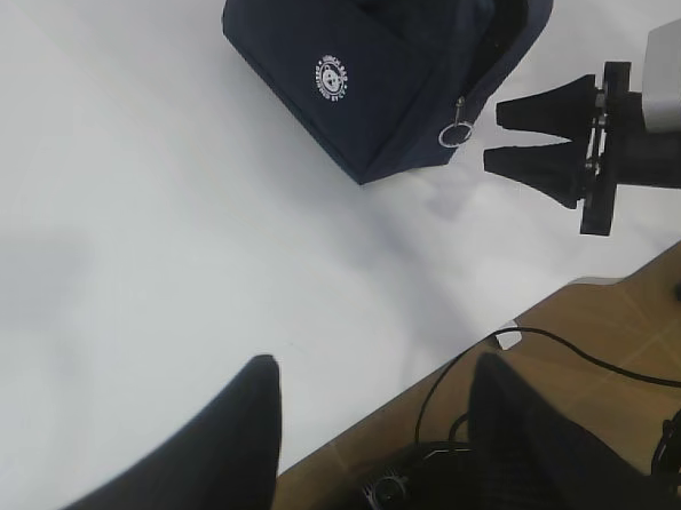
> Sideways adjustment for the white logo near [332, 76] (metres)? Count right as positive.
-0.031
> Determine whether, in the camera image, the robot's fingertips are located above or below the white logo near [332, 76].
below
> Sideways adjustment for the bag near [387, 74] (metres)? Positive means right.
+0.010
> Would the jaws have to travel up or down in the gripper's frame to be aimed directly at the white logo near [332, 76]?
up
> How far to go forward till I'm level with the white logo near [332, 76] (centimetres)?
35.2
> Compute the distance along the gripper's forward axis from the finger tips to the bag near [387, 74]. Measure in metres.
0.321
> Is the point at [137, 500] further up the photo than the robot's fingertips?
no
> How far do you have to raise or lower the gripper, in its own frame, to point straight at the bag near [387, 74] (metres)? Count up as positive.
+0.042
